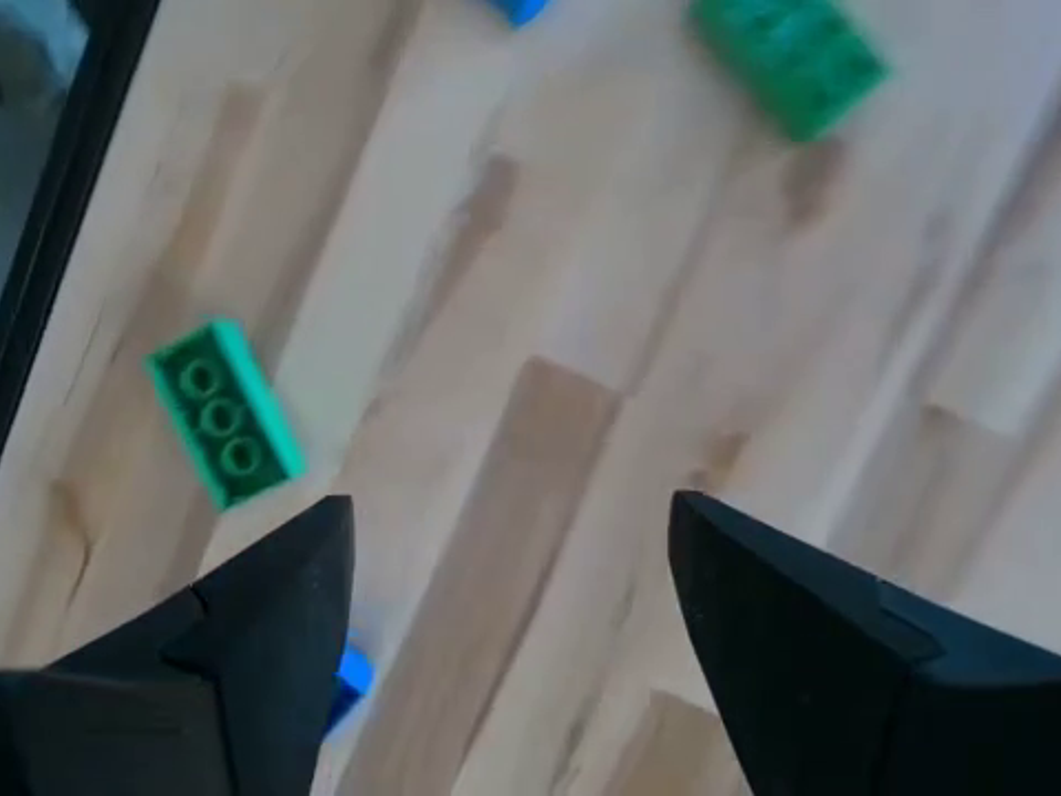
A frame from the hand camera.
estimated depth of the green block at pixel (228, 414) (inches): 11
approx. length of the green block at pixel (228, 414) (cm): 6
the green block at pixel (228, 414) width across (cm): 4
